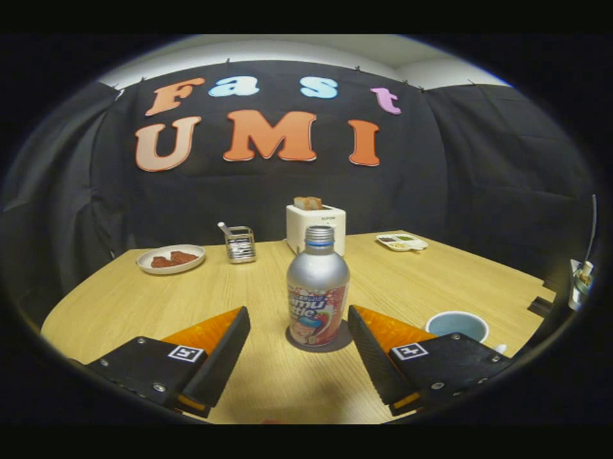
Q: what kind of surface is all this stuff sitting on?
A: a light wooden table
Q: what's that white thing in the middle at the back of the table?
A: it's a toaster with bread sticking out of the top.
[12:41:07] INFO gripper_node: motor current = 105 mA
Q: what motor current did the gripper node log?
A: it logged a motor current of 105 mA.
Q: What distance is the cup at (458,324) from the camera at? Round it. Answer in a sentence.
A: The camera is separated from the cup at (458,324) by 15 centimeters.
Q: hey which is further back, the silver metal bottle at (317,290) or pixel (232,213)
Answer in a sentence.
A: Of the silver metal bottle at (317,290) and pixel (232,213), the more distant from the viewpoint is pixel (232,213).
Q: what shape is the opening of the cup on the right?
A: the cup's opening is round.
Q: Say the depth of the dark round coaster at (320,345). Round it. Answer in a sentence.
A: From the lens, the dark round coaster at (320,345) is about 22 centimeters away.
